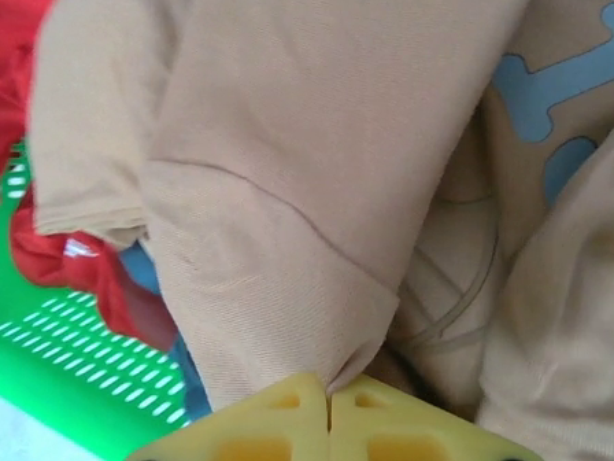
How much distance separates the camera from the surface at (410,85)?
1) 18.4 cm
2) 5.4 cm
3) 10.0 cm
3) 10.0 cm
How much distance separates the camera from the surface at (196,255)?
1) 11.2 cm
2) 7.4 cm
1) 11.2 cm
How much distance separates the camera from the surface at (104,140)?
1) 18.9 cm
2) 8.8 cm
1) 18.9 cm
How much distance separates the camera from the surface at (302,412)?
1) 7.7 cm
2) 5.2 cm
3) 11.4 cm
1) 7.7 cm
